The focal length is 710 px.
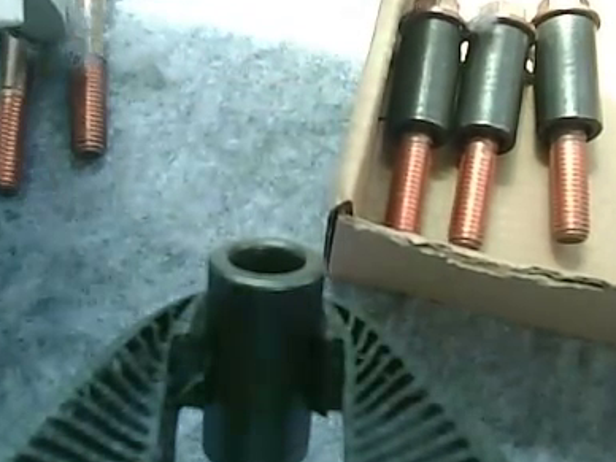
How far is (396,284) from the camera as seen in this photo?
185 mm

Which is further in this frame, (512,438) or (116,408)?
(512,438)

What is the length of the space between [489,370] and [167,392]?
0.107 meters

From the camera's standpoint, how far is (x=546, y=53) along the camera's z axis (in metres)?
0.202

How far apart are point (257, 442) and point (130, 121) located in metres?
0.119

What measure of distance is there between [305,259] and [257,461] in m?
0.034

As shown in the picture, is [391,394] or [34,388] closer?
[391,394]

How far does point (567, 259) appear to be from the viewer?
19.7 centimetres

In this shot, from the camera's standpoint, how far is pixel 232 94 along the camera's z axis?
0.212 metres

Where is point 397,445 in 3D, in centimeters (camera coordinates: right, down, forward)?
(1.1, 2.7, 9.2)

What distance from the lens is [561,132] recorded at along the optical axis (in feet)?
0.647

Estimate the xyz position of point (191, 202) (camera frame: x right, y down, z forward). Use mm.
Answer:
(-33, -8, 199)

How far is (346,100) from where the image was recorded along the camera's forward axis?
213 millimetres

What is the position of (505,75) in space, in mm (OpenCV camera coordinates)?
(55, -43, 196)

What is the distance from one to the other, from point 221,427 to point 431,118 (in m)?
0.106

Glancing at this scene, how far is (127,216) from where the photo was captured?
0.648 ft

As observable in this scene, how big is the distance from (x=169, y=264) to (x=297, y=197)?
0.131 ft

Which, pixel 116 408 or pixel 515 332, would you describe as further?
pixel 515 332

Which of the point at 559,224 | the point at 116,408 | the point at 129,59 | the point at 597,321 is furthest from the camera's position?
the point at 129,59

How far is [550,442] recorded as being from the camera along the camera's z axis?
18.1cm

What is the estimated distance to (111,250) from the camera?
0.636 feet

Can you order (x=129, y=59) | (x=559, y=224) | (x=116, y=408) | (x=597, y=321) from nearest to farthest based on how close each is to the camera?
(x=116, y=408) → (x=597, y=321) → (x=559, y=224) → (x=129, y=59)

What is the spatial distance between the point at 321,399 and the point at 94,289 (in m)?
0.093
